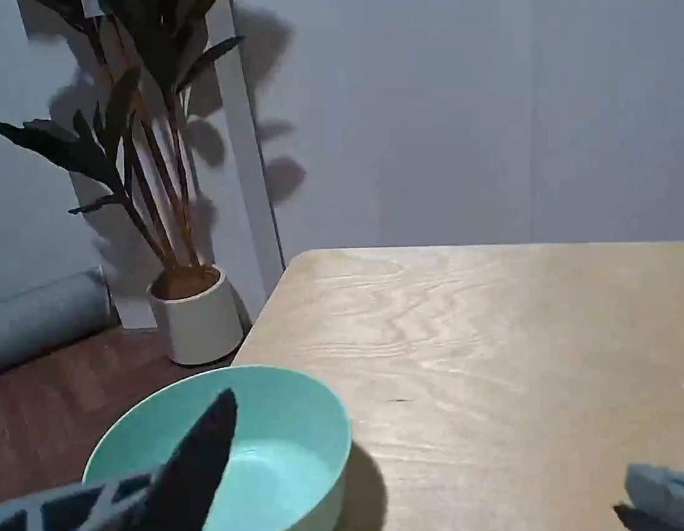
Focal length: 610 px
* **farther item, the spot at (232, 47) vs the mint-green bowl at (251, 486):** spot at (232, 47)
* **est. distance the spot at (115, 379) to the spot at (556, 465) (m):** 1.6
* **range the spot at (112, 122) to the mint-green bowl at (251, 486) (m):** 1.3
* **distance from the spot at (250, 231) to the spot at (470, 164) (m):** 0.6
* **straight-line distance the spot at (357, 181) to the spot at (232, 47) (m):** 0.5
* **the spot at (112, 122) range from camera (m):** 1.4
